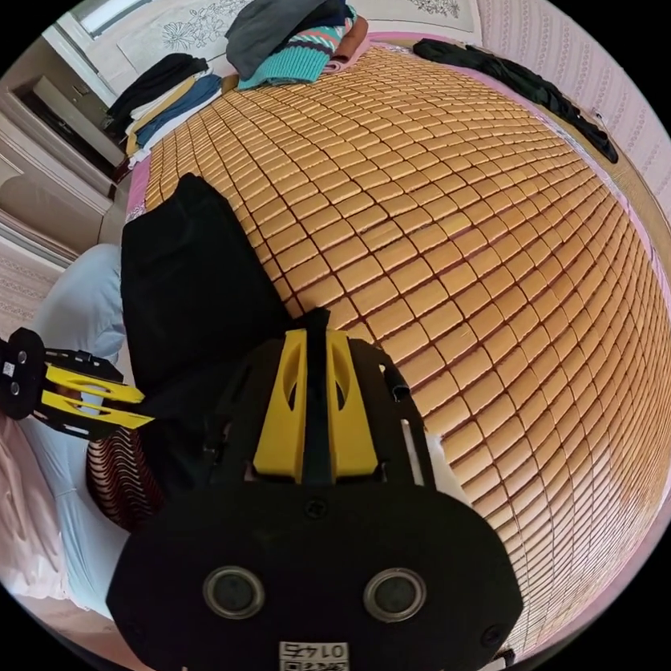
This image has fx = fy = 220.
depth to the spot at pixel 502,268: 8 in
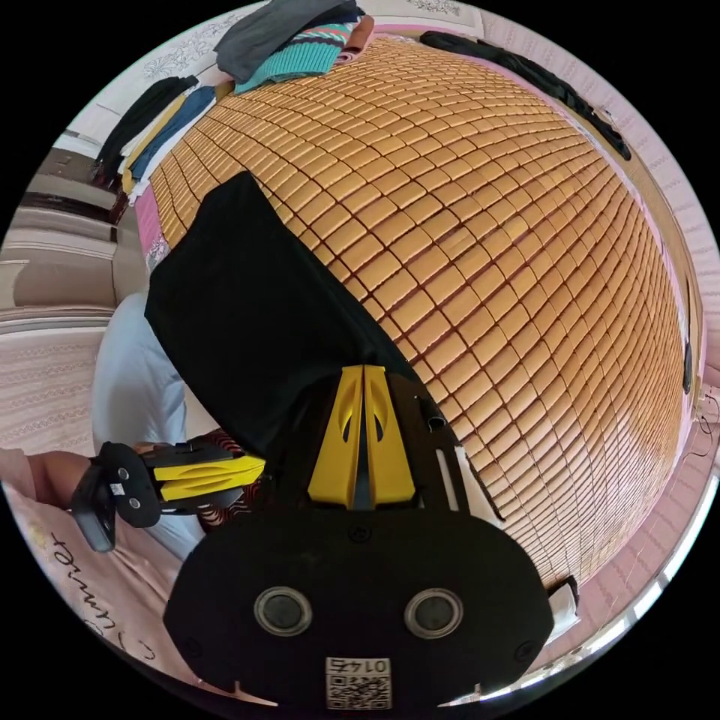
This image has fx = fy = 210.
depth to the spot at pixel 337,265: 7 in
